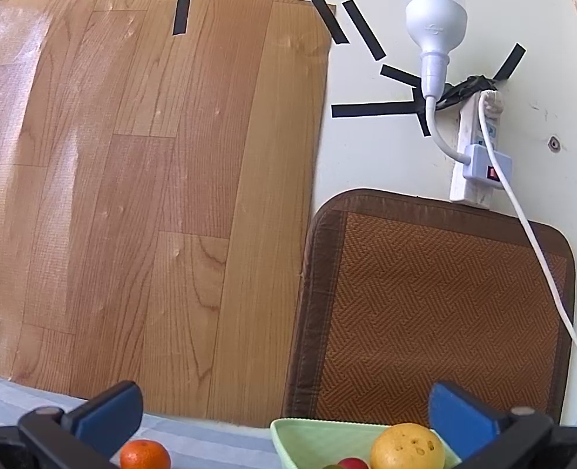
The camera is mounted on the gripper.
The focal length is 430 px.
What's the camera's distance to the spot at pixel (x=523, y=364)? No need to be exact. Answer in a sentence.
The distance between the camera and the spot at pixel (x=523, y=364) comes out to 49 centimeters.
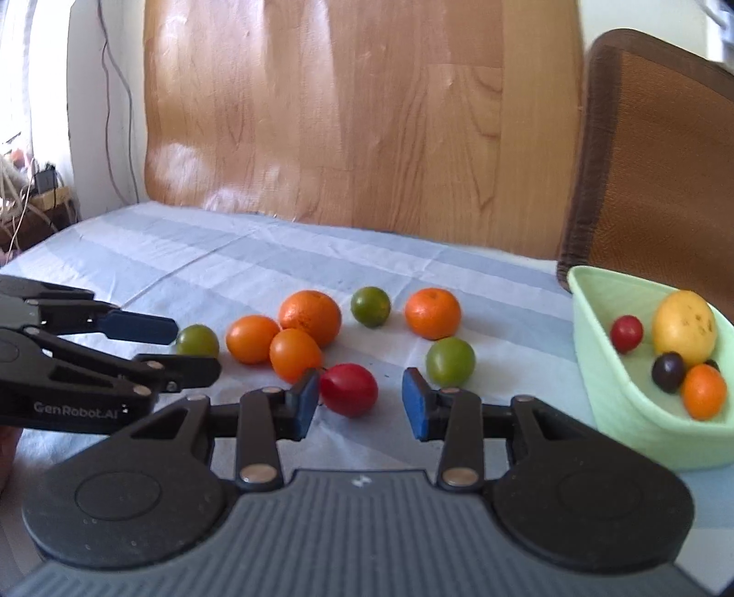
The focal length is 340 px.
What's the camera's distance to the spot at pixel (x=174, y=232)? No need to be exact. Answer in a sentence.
The distance between the camera and the spot at pixel (x=174, y=232) comes out to 42 centimeters.
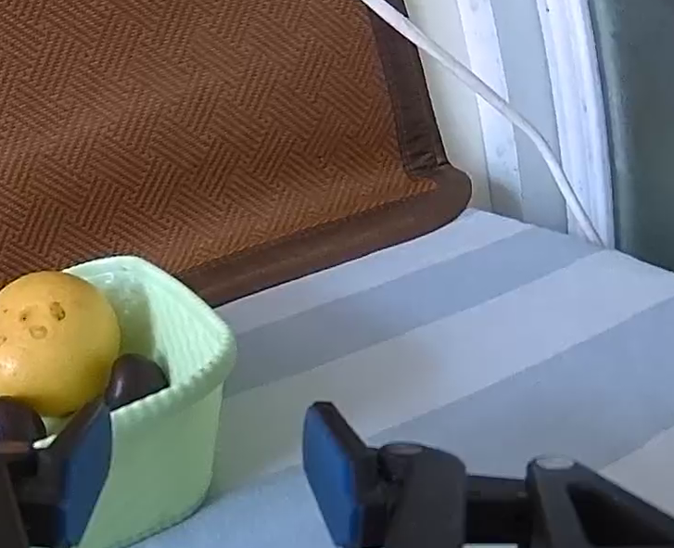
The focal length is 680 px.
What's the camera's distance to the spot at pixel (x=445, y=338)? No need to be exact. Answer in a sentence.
The distance between the camera and the spot at pixel (x=445, y=338) comes out to 29 centimeters.
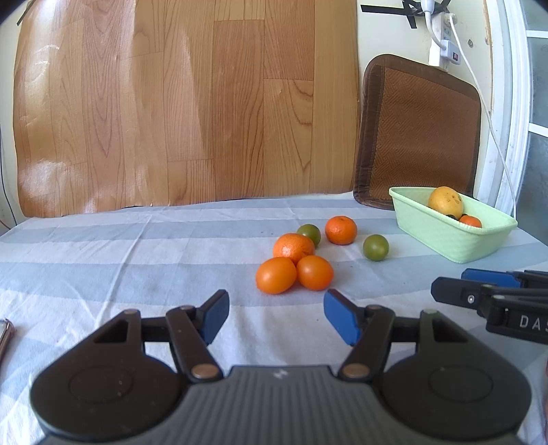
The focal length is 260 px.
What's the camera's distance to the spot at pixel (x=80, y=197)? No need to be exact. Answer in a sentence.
The distance between the camera and the spot at pixel (x=80, y=197) comes out to 39 centimeters.
